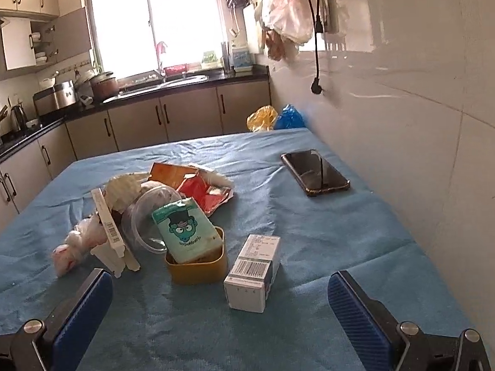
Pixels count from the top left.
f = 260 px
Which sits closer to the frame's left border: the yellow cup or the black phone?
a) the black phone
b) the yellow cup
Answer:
b
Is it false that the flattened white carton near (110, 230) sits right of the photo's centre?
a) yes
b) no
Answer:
a
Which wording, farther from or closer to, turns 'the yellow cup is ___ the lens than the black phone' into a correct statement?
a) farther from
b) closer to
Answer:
b
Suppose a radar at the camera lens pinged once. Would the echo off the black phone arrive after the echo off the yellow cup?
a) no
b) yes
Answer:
b
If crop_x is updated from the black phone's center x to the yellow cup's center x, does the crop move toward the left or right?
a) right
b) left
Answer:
b
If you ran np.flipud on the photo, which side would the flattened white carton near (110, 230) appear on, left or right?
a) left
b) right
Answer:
a
